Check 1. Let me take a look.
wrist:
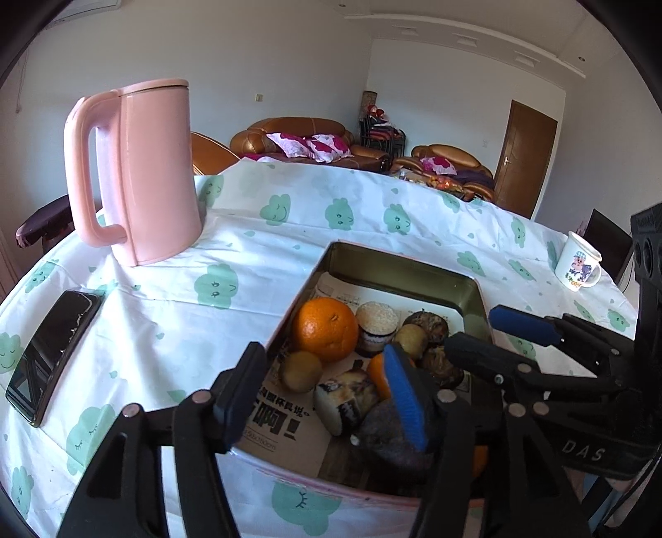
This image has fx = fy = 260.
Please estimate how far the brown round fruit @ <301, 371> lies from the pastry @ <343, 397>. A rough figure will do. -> The pastry @ <343, 397> lies at a distance from the brown round fruit @ <301, 371> of about 0.03 metres.
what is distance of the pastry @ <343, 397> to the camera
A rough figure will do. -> The distance from the camera to the pastry @ <343, 397> is 0.13 metres.
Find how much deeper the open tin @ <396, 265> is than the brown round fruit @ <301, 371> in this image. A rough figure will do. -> The range offset of the open tin @ <396, 265> beyond the brown round fruit @ <301, 371> is 0.09 metres.
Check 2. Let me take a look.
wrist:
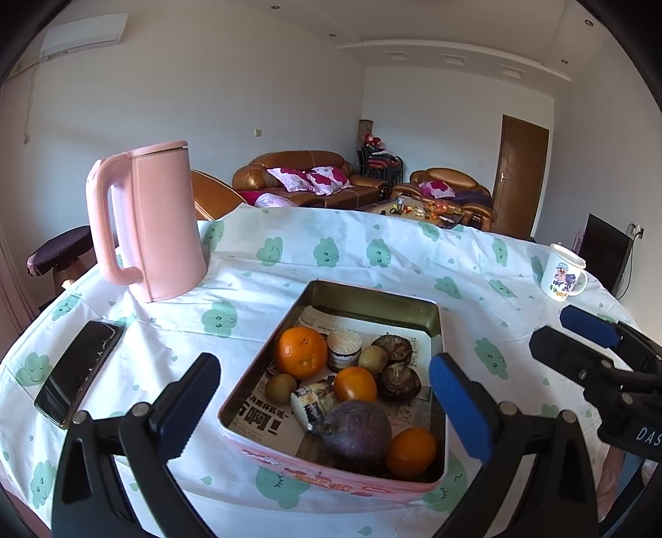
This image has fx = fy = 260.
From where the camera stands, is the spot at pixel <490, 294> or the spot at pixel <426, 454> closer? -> Of the spot at pixel <490, 294> and the spot at pixel <426, 454>, the lower depth value goes to the spot at pixel <426, 454>.
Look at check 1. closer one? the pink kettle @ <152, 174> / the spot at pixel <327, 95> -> Between the spot at pixel <327, 95> and the pink kettle @ <152, 174>, the nearer to the camera turns out to be the pink kettle @ <152, 174>.
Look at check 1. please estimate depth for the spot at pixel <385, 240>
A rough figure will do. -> The camera is separated from the spot at pixel <385, 240> by 0.35 metres.
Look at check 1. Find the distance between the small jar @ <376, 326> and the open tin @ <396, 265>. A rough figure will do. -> As the crow flies, the small jar @ <376, 326> to the open tin @ <396, 265> is 0.08 metres.
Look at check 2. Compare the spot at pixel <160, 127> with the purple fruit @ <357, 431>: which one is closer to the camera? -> Looking at the spot at pixel <160, 127> and the purple fruit @ <357, 431>, the camera sits closer to the purple fruit @ <357, 431>.
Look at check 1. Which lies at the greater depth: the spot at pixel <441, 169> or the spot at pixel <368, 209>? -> Of the pair the spot at pixel <441, 169> and the spot at pixel <368, 209>, the one farther out is the spot at pixel <441, 169>.
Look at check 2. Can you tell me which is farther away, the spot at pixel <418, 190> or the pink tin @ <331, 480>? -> Measured from the camera, the farther of the spot at pixel <418, 190> and the pink tin @ <331, 480> is the spot at pixel <418, 190>.
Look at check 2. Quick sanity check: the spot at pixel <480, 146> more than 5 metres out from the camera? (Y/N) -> N.
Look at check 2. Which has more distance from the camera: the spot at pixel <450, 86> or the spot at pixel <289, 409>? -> In terms of distance to the camera, between the spot at pixel <289, 409> and the spot at pixel <450, 86> the larger belongs to the spot at pixel <450, 86>.
